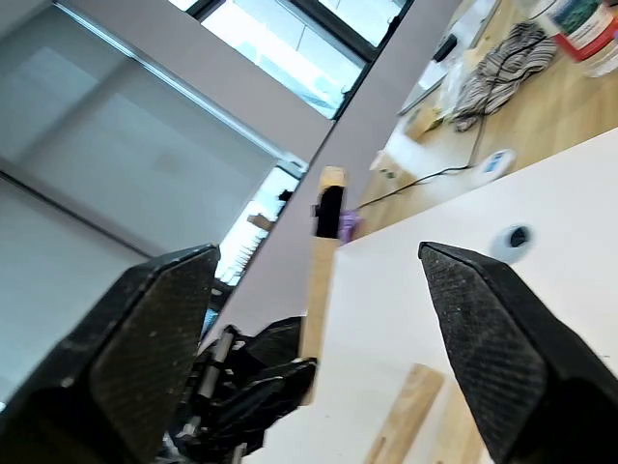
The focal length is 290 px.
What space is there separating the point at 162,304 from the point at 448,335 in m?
0.075

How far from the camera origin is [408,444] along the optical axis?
32.9 centimetres

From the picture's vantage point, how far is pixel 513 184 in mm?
412

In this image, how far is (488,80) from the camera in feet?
2.057

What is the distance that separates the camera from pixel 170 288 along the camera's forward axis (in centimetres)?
7.0

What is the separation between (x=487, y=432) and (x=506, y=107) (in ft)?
2.250

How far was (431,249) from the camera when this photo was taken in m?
0.095

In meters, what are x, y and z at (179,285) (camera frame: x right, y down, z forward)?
(-0.035, 0.012, 0.074)

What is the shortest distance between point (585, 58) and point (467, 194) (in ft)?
0.751

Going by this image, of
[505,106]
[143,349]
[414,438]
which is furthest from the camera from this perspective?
[505,106]

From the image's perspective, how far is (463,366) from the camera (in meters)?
0.075

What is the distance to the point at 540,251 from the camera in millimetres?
315

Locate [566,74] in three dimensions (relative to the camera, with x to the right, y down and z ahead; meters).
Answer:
(0.403, -0.265, 0.465)

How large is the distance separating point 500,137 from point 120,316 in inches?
25.20

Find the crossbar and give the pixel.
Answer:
(323, 250)

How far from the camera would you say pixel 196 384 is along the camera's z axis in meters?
0.205

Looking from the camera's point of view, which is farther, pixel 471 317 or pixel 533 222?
pixel 533 222

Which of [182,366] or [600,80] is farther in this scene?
[600,80]
